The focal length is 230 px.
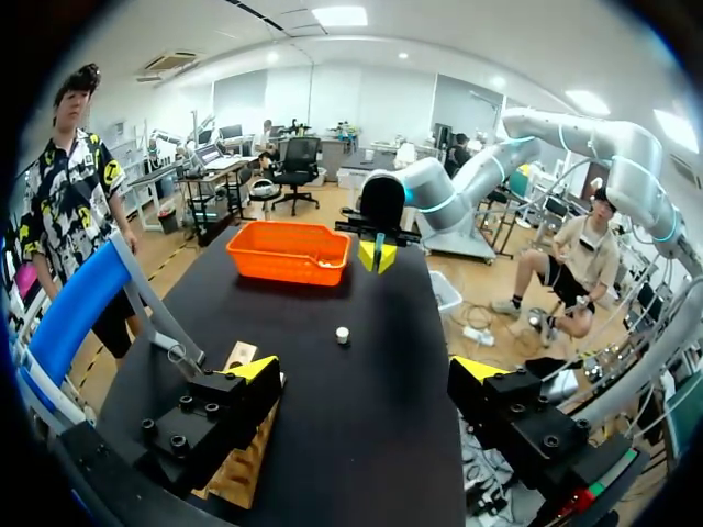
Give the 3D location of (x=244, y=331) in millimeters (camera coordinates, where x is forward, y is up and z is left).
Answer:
(418, -114, 238)

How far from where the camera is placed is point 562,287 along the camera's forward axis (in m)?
1.216

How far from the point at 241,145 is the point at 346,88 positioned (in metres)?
2.569

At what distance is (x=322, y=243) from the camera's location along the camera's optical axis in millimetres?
623

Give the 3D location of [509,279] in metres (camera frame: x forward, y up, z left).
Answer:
(2.004, -0.050, -1.460)

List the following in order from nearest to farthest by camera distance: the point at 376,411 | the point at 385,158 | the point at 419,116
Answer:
1. the point at 376,411
2. the point at 385,158
3. the point at 419,116

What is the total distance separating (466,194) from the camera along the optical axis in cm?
46.1

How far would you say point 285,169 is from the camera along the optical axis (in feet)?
8.840

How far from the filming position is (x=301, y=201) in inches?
113.95

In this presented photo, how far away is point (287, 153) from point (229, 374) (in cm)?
314.8

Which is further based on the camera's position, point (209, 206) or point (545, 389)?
point (209, 206)

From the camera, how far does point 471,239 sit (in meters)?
2.318

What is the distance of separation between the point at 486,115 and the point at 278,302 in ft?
18.985

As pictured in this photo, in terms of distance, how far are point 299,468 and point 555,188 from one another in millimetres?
4942

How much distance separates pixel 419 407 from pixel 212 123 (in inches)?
148.27

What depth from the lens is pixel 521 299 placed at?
1501 mm

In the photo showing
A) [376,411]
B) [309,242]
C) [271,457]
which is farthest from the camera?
[309,242]

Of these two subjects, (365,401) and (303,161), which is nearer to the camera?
(365,401)

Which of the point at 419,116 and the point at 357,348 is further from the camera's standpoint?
the point at 419,116

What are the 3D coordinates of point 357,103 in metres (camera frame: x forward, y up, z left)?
(3.967, 3.605, 0.107)

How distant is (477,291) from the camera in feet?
5.897

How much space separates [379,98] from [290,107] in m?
1.962

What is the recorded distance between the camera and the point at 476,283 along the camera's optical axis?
187.6 cm
